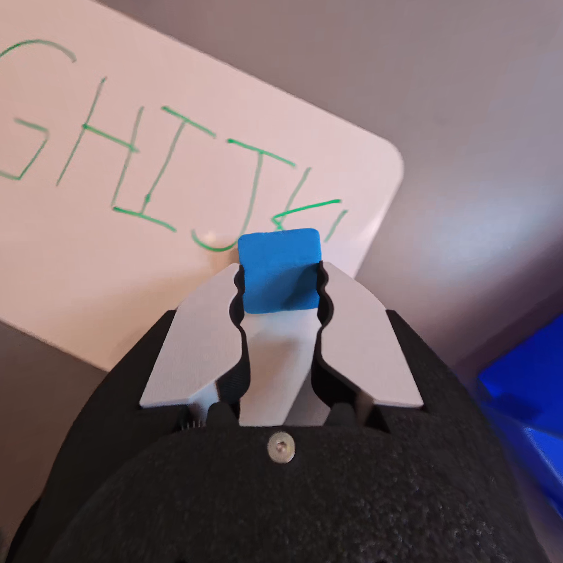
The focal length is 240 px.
Measured from the camera, point (217, 372) is 2.7 in away.
Going straight from point (466, 332) to point (167, 135) covers 9.8 in.
Seen from the camera, point (147, 369) lies at a depth of 2.8 in.
The camera is separated from point (466, 332) by 6.5 in.
The camera's distance to point (167, 135) comes out to 6.5 in.
From the look of it, point (89, 146) is 6.5 in from the camera.
The scene depth at point (549, 517) is 6.4 in.
